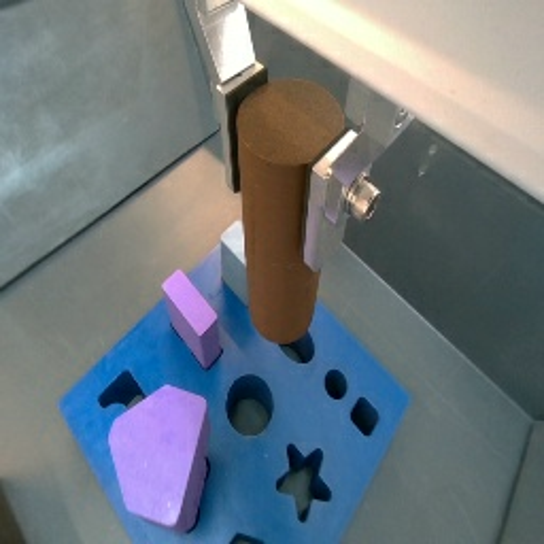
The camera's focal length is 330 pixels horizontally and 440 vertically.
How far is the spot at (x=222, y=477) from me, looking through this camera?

10.7 in

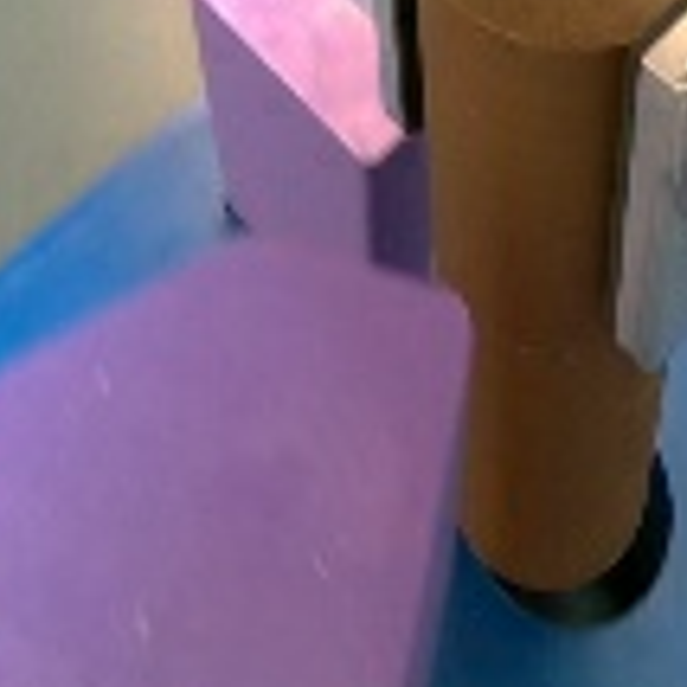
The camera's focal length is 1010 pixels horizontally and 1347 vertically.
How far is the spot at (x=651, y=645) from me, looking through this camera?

7.7 in

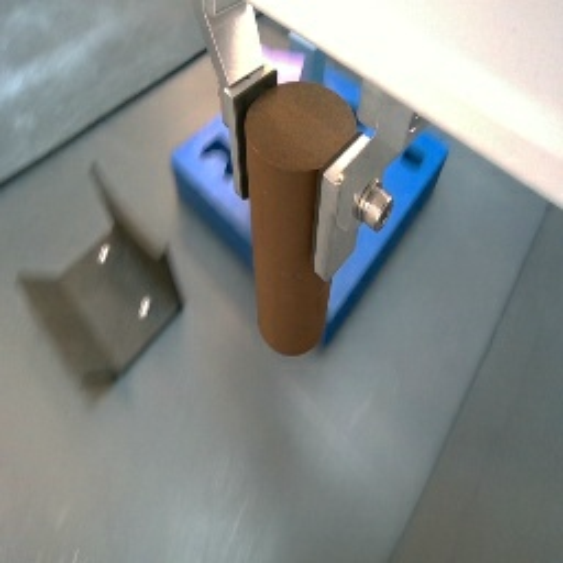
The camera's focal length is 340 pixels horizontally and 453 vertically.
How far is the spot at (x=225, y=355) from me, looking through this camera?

13.2 in

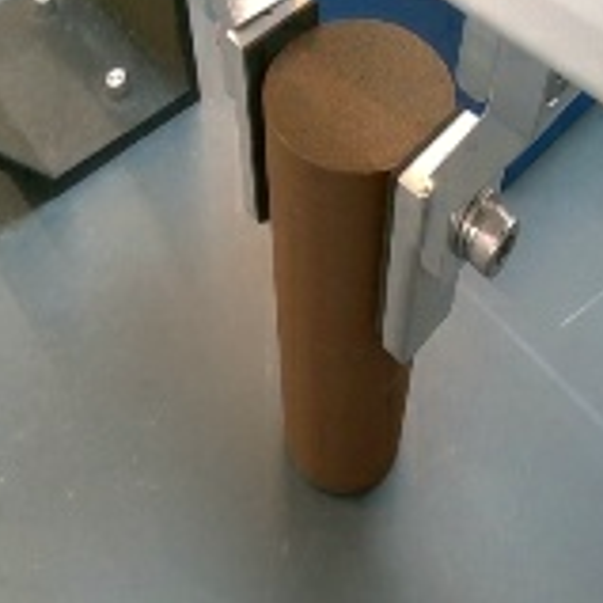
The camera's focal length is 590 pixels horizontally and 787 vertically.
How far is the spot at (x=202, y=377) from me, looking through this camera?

8.6 in

